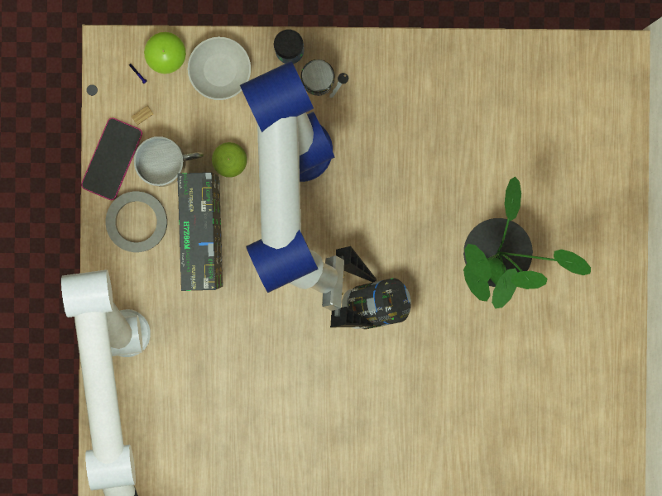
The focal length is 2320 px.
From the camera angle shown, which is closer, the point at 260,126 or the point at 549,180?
the point at 260,126

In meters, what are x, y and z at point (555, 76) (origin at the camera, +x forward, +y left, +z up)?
(4.270, -0.413, 0.316)

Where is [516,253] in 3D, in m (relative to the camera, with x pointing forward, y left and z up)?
(4.160, -0.333, -0.010)

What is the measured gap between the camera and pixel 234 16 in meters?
5.144

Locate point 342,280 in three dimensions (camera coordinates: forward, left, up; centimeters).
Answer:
(427.2, -2.2, -6.0)

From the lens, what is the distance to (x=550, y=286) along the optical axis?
14.016 ft

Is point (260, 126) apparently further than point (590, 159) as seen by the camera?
No

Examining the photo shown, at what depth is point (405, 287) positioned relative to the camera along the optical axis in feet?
13.694

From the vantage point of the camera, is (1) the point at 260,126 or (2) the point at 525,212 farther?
(2) the point at 525,212

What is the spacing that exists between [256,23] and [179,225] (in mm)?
1238

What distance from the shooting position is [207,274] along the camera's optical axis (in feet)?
13.117

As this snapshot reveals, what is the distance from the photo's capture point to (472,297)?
14.017 ft

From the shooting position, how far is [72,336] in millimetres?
5147

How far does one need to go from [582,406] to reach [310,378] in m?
0.502

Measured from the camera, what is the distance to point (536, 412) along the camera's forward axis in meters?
4.273

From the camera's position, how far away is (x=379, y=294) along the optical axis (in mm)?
4133

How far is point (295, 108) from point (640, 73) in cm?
74.3

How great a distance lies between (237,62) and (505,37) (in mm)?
493

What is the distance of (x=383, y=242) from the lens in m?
4.272

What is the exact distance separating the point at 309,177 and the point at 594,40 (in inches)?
22.97

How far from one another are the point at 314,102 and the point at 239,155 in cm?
17.7
